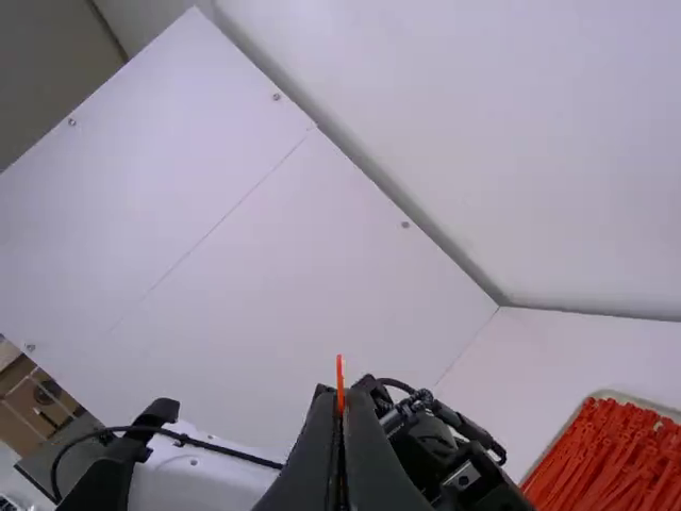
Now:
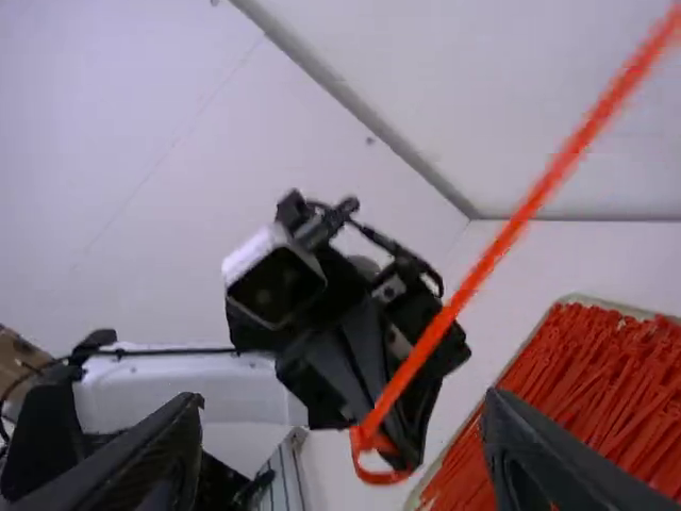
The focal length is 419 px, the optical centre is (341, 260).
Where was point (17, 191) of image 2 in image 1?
[81, 248]
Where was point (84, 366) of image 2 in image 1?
moved
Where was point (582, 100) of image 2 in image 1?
[610, 205]
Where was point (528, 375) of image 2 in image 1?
[560, 471]
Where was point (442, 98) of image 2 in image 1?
[476, 192]
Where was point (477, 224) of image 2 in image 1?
[505, 310]
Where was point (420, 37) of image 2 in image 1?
[460, 140]
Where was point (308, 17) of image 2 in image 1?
[357, 115]
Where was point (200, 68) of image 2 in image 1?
[257, 152]
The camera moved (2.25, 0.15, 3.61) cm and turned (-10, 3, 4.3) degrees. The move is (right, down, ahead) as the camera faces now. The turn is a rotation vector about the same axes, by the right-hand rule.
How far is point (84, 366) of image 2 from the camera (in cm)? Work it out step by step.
Match in image 1: it moved, so can't triangulate
Depth ~ 31.7 cm
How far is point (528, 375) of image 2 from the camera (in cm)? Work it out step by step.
Match in image 1: (560, 471)
Lens distortion: small
Without the rotation = (560, 471) rotated by (10, -3, -4.3) degrees = (531, 368)
Disparity in y = 368 - 375 = -7 px, too small to triangulate
Depth ~ 52.2 cm
